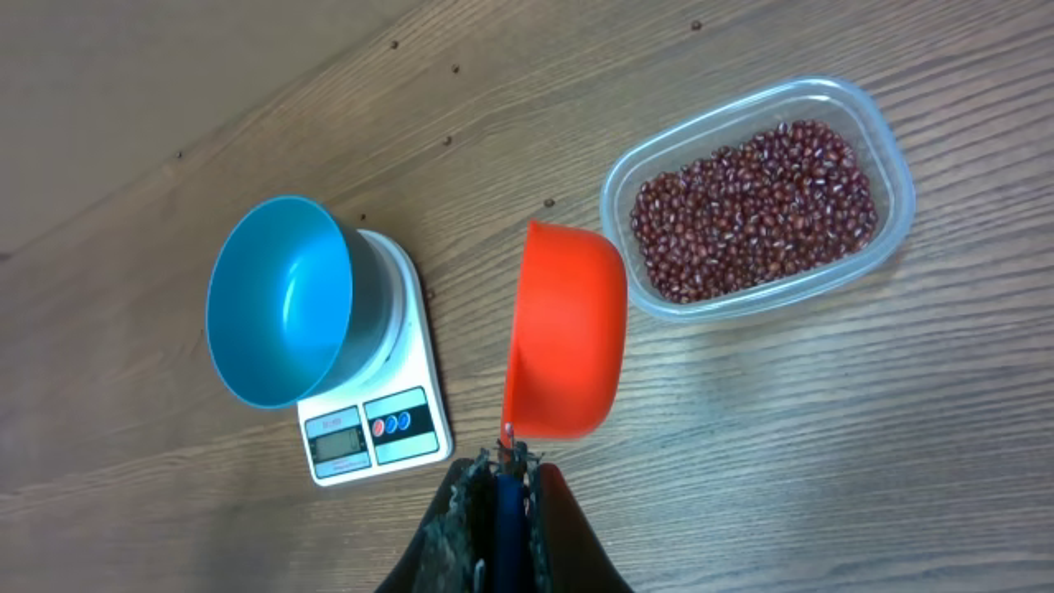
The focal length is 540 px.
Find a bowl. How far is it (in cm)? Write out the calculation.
Position in the image: (817, 98)
Edges: (720, 107), (795, 302)
Size in pixels = sqrt((795 - 720)^2 + (302 - 107)^2) = 209 px
Physical size: about 12.0 cm
Depth = focal length * physical size / size in pixels = 540 * 12.0 / 209 = 31.0 cm
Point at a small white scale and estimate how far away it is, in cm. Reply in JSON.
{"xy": [374, 429], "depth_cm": 45.9}
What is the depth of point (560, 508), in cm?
7.3
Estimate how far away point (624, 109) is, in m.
0.417
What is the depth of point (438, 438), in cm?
43.2
